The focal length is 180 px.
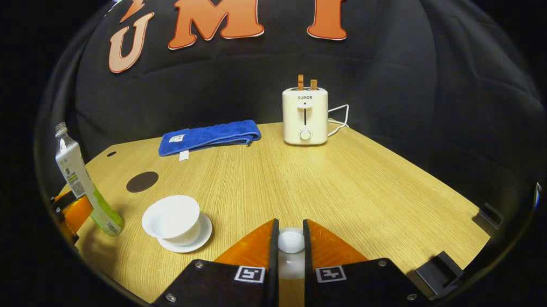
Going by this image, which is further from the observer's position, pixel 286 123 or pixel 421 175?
pixel 286 123

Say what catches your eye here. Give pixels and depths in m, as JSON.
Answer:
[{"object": "table", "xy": [330, 185], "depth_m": 0.288}, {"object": "open teacup", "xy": [176, 219], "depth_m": 0.170}, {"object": "teacup lid", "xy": [291, 242], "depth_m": 0.118}]

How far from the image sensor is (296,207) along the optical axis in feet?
0.799

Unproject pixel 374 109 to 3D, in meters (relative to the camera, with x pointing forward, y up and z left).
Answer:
(0.657, 0.225, -0.452)

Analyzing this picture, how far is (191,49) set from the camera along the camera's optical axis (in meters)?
0.471

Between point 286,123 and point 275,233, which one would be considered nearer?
point 275,233

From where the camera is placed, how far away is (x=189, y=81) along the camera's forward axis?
545 mm

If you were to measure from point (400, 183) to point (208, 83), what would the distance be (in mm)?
680

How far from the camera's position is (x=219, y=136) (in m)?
0.509

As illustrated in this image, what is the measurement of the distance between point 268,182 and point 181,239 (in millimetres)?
196

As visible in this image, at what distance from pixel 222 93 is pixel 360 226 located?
2.067 ft

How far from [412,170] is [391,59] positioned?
1.981 feet

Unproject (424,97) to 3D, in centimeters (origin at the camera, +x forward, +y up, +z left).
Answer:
(48.7, 27.3, -64.5)

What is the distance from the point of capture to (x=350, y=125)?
0.748 metres

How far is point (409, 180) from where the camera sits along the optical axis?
0.850 feet

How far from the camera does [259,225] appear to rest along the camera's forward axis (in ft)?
0.705

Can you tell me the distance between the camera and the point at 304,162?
0.381 m

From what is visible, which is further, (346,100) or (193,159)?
(346,100)
